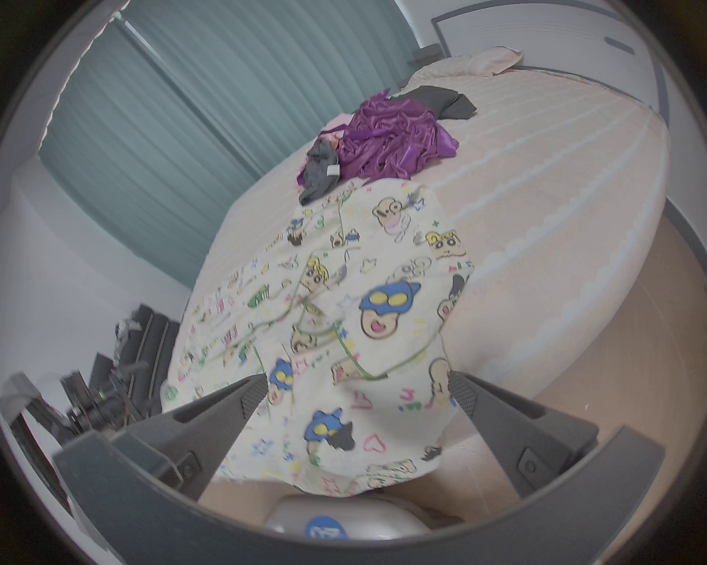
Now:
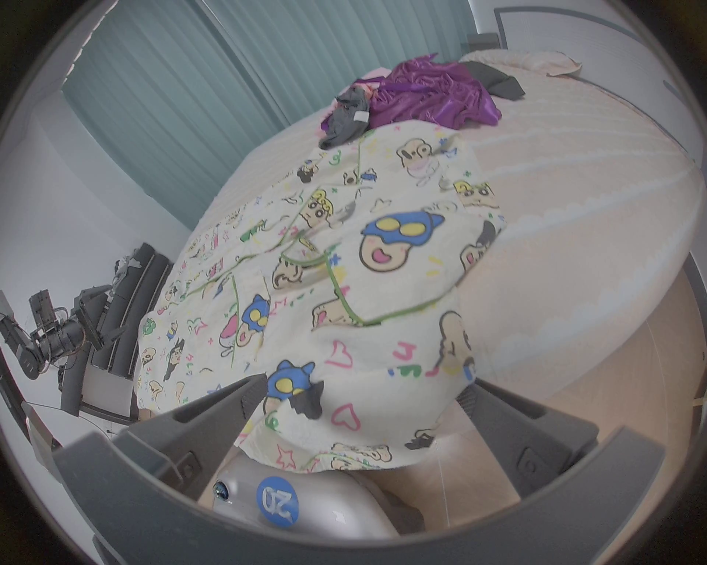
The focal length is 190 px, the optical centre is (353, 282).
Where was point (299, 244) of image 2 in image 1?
[307, 313]
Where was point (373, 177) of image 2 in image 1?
[356, 237]
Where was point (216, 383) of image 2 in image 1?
[259, 438]
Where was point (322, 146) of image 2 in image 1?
[302, 202]
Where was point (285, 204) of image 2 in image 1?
[283, 270]
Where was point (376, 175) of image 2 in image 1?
[358, 234]
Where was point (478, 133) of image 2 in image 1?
[440, 170]
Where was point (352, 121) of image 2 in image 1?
[326, 176]
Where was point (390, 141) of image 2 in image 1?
[365, 203]
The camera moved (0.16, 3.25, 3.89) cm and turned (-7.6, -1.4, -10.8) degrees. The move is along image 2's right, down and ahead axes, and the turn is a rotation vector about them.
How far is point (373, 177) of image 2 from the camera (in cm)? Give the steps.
Match in image 1: (356, 237)
Lens distortion: too large to triangulate
Depth ~ 21.1 cm
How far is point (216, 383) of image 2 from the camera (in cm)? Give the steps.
Match in image 1: (259, 438)
Lens distortion: too large to triangulate
Depth ~ 13.7 cm
